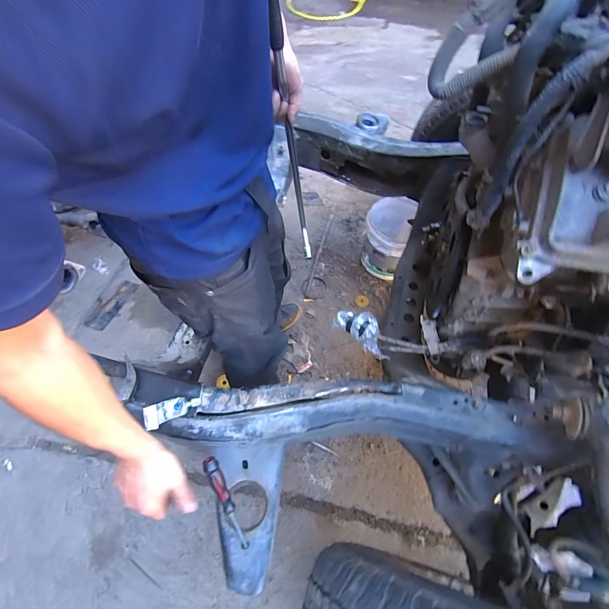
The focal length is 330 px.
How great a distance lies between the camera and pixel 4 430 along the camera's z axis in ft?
3.839

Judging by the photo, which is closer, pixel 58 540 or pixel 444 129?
pixel 58 540

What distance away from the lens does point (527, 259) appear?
1.370 feet

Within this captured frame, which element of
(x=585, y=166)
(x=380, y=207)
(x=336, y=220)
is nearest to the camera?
(x=585, y=166)

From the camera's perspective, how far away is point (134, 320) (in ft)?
4.573

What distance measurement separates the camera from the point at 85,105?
0.189m

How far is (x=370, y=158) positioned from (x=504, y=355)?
0.738 metres

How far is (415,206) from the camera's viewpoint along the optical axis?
140.8 cm

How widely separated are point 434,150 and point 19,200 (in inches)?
43.46

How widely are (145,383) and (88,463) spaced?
68.4cm

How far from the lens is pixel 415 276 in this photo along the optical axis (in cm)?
108.0

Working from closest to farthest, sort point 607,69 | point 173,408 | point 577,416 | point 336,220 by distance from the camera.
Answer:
point 607,69 → point 577,416 → point 173,408 → point 336,220

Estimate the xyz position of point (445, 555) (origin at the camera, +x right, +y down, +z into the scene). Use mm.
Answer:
(432, 770, 1008)

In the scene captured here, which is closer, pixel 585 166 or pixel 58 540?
pixel 585 166

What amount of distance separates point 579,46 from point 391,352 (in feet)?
2.279

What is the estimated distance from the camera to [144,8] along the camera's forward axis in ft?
0.628

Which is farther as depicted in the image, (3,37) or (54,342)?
(54,342)

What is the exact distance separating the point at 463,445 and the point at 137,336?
1.288 meters

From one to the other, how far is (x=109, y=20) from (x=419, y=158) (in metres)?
1.044

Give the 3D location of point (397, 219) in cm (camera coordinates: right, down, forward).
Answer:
(41.6, -37.8, 146.7)

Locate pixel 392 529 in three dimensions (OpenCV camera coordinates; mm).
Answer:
(277, 707, 1034)

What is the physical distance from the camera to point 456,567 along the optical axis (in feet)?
3.260

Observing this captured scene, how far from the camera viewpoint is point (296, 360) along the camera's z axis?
1.288 meters
